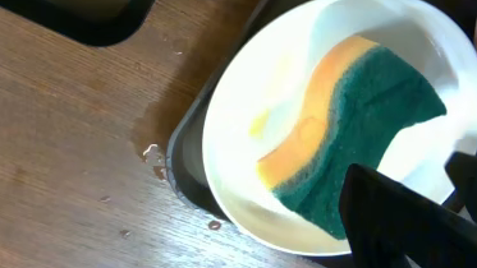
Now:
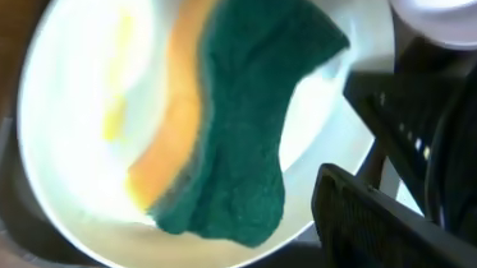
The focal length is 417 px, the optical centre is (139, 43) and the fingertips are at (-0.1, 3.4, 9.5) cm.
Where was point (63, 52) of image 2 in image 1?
[246, 69]
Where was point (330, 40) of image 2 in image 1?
[432, 106]
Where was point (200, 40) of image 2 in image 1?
[337, 82]
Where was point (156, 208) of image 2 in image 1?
[279, 189]
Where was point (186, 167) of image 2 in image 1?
[306, 167]
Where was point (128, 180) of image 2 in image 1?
[258, 167]
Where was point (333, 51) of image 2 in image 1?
[432, 115]
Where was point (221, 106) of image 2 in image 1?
[341, 131]
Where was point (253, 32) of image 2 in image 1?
[376, 86]
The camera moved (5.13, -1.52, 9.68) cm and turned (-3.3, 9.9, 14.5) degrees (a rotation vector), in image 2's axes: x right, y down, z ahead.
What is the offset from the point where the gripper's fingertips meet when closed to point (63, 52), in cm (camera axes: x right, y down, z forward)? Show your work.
Match in image 1: (246, 69)
Lens distortion: small
Corrected for the turn = (246, 69) rotated by (3.3, -9.9, -14.5) degrees = (172, 27)
Shift in x = 172 - 63 = 109 px
Pixels from centre = 172 - 139 = 33 px
Depth = (focal length * move right - pixels from centre * move ahead) / shift = (417 * 5.13 - 33 * 9.68) / 109 = (2139.21 - 319.44) / 109 = 1819.77 / 109 = 16.7 cm
Right of the camera = (x - centre x) * depth / focal length = (63 - 139) * 16.7 / 417 = -3.0 cm
Down from the camera = (y - centre y) * depth / focal length = (52 - 43) * 16.7 / 417 = 0.4 cm
Offset = (right, down, depth) - fingertips = (-3.0, 0.4, 16.7) - (-0.1, 3.4, 9.5) = (-2.9, -3.0, 7.2) cm
Between the fingers? no
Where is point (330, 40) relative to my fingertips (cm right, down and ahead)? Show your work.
Match in image 1: (432, 106)
Lens distortion: small
Corrected for the turn = (432, 106) rotated by (3.3, -9.9, -14.5) degrees = (338, 18)
Shift in y = 18 - 40 = -22 px
Pixels from centre = 18 - 43 = -25 px
Depth = (focal length * move down - pixels from centre * move ahead) / shift = (417 * (-1.52) - (-25) * 9.68) / (-22) = (-633.84 - (-242)) / (-22) = -391.84 / (-22) = 17.8 cm
Right of the camera = (x - centre x) * depth / focal length = (330 - 139) * 17.8 / 417 = 8.2 cm
Down from the camera = (y - centre y) * depth / focal length = (40 - 43) * 17.8 / 417 = -0.1 cm
Offset = (right, down, depth) - fingertips = (8.2, -0.1, 17.8) - (-0.1, 3.4, 9.5) = (8.3, -3.5, 8.3) cm
Between the fingers? no
